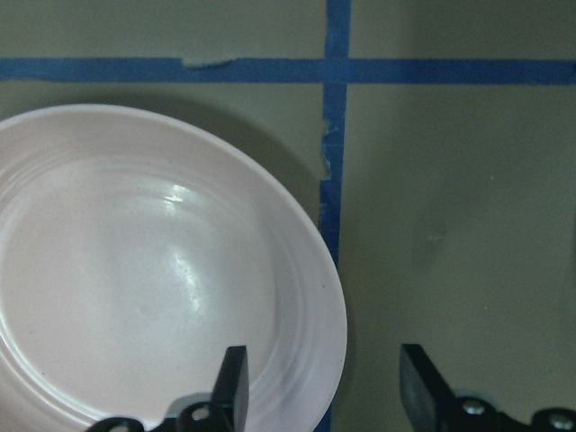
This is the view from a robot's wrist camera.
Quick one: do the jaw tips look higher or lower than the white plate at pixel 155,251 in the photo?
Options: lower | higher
lower
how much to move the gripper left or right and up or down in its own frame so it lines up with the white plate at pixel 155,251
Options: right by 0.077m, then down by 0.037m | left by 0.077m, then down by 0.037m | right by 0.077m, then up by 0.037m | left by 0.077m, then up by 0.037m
left by 0.077m, then up by 0.037m
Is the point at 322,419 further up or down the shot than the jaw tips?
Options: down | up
down
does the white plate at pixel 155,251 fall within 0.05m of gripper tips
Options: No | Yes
No
